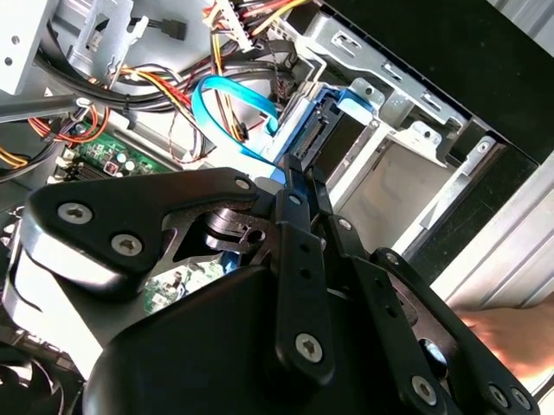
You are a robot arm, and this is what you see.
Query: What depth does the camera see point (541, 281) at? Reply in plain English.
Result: Seen from the camera, point (541, 281) lies at a depth of 14.6 inches.
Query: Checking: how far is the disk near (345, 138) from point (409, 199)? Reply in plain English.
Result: Measured in 3D, the distance from the disk near (345, 138) to point (409, 199) is 3.0 inches.
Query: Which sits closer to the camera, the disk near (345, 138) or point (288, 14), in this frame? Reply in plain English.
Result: Weighing the disk near (345, 138) against point (288, 14) for camera distance, the nearer is point (288, 14).
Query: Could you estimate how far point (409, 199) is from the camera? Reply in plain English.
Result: The scene depth at point (409, 199) is 8.6 inches.
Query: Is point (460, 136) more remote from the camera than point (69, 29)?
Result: No.
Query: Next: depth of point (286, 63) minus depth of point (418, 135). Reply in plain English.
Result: Seen from the camera, point (286, 63) lies further off than point (418, 135) by about 4.0 inches.
